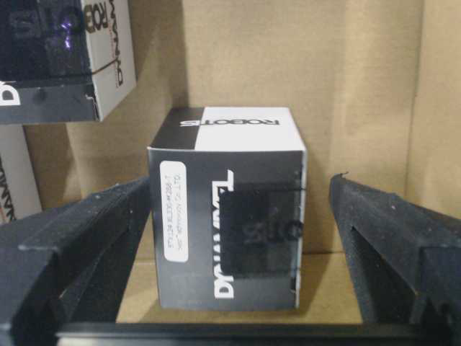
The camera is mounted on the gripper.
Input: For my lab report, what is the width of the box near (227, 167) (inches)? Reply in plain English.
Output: The estimated width of the box near (227, 167) is 1.8 inches.
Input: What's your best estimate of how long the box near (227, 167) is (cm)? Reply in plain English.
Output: The span of the box near (227, 167) along its longest direction is 7.4 centimetres.
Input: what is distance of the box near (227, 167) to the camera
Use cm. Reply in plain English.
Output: Along the camera's viewing axis, the box near (227, 167) is 13.4 centimetres out.
